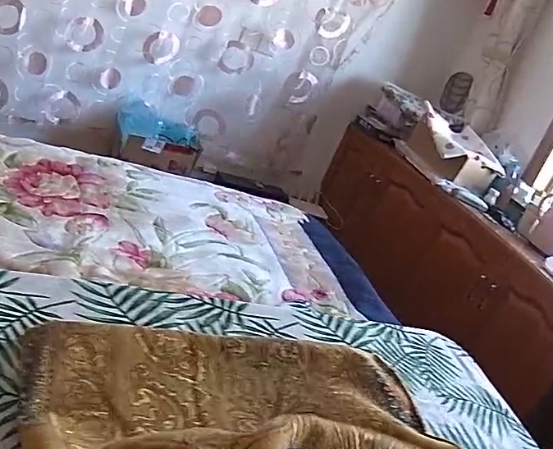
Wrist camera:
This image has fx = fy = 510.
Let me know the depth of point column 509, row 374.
1.35 m
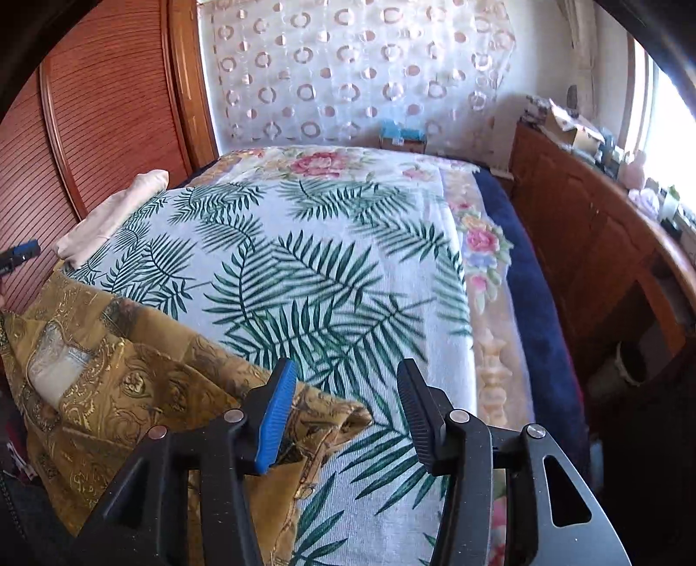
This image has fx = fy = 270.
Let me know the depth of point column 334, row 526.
0.12 m
